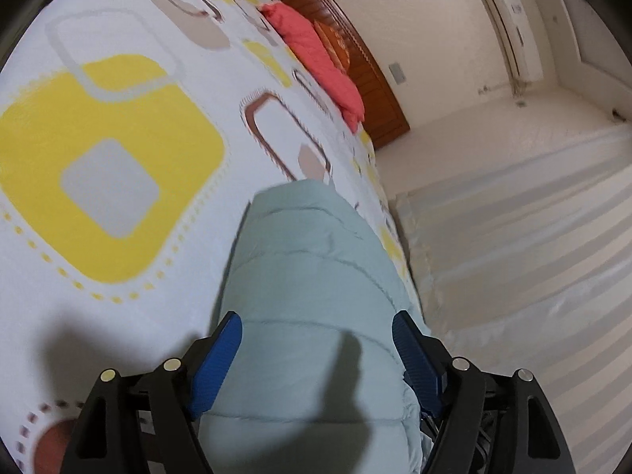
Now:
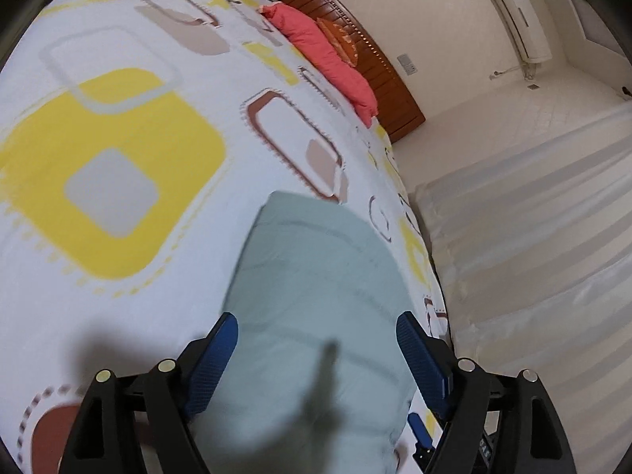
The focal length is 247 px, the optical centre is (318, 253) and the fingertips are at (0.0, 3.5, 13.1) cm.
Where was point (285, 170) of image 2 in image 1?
[279, 174]
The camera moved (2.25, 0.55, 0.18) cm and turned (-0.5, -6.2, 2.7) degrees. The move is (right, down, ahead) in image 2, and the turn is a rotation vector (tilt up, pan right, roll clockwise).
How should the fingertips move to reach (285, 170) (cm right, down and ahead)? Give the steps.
In image 1: (279, 174)
Lens distortion: small
With the camera's turn undone = (279, 174) rotated by (0.5, 6.2, -2.7) degrees = (302, 174)
Parallax in x = 302 - 285 = 17 px
Pixels from centre = 302 - 318 = -16 px
Depth = (focal length * move right - pixels from centre * move ahead) / parallax = (247 * 2.25 - (-16) * 0.18) / 17 = (555.75 - (-2.88)) / 17 = 558.63 / 17 = 32.9 cm
Right of the camera ~ -4.6 cm
Down from the camera ~ -11.6 cm
From the fingertips = (right, down, depth) - fingertips = (-4.6, -11.6, 32.9) - (0.0, 3.5, 13.1) = (-4.6, -15.1, 19.8) cm
Between the fingers? no
